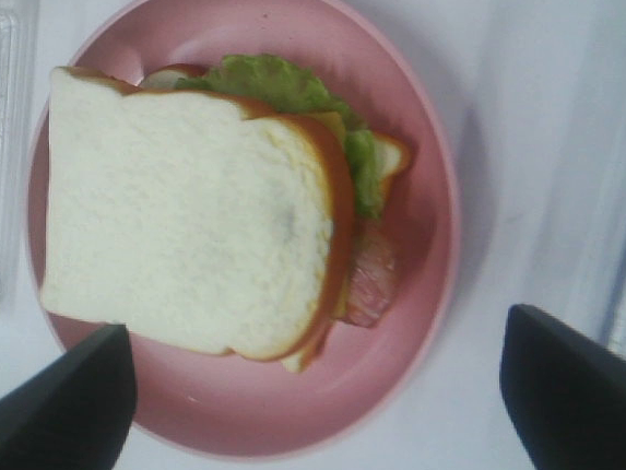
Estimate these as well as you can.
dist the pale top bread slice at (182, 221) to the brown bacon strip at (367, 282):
7.4 centimetres.
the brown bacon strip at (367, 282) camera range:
20.8 centimetres.
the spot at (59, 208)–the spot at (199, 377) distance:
10.5 centimetres.
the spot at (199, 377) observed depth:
27.1 centimetres.
